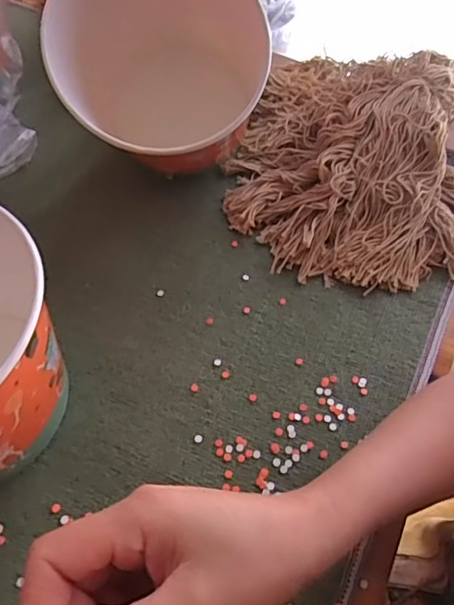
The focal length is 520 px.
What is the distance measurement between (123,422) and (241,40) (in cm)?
33.8

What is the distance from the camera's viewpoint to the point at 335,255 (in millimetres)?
445

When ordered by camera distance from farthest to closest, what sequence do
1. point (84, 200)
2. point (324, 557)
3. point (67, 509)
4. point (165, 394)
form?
point (84, 200) → point (165, 394) → point (67, 509) → point (324, 557)

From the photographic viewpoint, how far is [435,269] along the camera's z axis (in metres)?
0.45

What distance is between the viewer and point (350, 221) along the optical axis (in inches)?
17.55

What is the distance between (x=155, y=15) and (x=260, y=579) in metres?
0.43

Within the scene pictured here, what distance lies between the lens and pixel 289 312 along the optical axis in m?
0.43

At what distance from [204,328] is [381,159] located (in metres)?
0.21

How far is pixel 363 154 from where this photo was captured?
1.492ft

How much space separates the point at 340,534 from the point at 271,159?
0.36 m

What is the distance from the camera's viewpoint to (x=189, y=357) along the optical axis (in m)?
0.42

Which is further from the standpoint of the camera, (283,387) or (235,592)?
(283,387)

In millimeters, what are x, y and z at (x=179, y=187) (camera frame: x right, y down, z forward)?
(-45, -111, 505)

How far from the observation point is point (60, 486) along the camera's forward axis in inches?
14.50

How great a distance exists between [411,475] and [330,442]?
101 mm

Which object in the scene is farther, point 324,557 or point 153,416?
point 153,416

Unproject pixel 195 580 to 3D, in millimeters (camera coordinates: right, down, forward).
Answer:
(-11, 106, 207)

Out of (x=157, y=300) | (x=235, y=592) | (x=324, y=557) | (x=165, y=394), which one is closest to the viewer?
(x=235, y=592)

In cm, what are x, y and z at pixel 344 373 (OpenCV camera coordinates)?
(9.2, 5.5, 40.4)

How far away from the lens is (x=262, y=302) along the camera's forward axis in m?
0.44

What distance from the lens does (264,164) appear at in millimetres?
508

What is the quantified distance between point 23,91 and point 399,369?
0.46 meters
